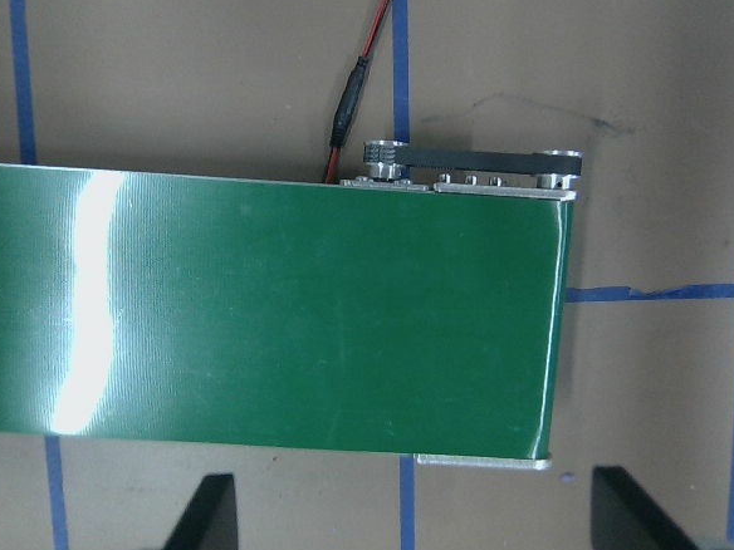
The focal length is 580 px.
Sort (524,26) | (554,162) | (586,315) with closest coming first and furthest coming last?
(554,162) < (524,26) < (586,315)

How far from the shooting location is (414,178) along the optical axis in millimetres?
374

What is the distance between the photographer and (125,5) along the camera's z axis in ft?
1.200

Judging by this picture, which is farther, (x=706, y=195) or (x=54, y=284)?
(x=706, y=195)

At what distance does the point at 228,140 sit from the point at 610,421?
0.327 metres

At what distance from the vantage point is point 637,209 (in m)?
0.390

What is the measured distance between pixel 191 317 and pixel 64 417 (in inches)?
3.70

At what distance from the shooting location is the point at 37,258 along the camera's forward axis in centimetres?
32.2

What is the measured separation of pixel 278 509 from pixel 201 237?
21.1cm

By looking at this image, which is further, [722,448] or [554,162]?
[722,448]

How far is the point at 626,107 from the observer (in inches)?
14.96

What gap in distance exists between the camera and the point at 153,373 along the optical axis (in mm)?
331

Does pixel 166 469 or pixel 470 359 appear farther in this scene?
pixel 166 469

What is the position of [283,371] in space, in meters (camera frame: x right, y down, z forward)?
(-0.047, 0.055, 0.331)

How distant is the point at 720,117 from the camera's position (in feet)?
1.252

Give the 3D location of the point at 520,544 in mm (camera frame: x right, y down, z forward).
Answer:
(111, 195, 423)

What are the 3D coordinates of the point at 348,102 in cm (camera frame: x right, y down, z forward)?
(-1.2, -11.0, 36.9)

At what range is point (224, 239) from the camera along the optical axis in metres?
0.322

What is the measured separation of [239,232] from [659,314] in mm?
288

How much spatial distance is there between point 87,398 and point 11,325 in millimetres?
58

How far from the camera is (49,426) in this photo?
33.4cm

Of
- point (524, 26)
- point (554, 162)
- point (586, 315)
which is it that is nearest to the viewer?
point (554, 162)

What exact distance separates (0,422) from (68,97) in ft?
0.669
